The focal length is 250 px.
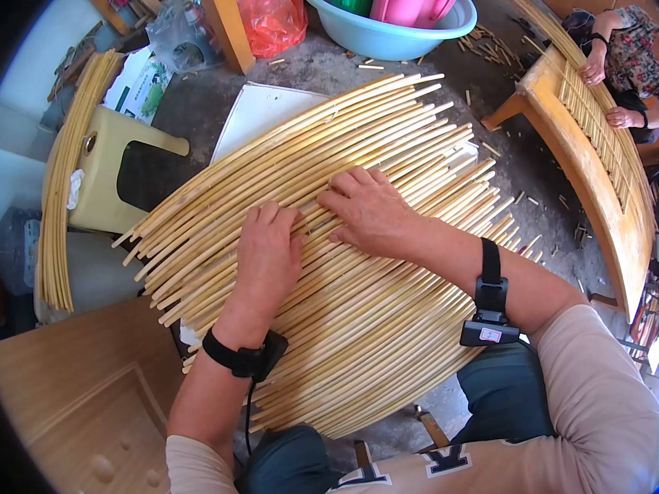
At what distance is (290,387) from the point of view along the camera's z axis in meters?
0.340

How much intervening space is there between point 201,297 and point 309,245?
0.180 m

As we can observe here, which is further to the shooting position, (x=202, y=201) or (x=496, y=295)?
(x=202, y=201)

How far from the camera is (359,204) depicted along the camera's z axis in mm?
272

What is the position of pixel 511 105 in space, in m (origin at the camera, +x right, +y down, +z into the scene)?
(0.439, -0.353, 0.431)

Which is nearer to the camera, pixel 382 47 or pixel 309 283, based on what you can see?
pixel 309 283

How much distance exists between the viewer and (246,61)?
0.513 m

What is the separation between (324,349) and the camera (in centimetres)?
33.8

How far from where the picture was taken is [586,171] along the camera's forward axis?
13.39 inches

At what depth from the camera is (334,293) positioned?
33.4 cm

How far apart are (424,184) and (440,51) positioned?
2.057 ft

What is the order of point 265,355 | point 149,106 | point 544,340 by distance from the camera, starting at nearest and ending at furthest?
point 544,340 → point 265,355 → point 149,106

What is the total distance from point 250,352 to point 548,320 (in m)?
0.334

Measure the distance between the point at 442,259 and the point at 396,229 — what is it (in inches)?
2.28

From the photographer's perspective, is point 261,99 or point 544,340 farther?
point 261,99

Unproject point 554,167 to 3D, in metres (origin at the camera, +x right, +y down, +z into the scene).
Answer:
(0.796, -0.286, 0.600)

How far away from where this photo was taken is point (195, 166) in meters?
0.568

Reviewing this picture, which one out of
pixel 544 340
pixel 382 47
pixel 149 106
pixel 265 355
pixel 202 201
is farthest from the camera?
pixel 149 106

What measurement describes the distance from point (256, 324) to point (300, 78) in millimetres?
622

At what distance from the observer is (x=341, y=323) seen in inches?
13.33

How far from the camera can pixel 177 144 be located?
0.530m

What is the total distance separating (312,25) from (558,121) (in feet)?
2.478

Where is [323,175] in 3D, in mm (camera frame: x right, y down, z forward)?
(-9, -96, 331)
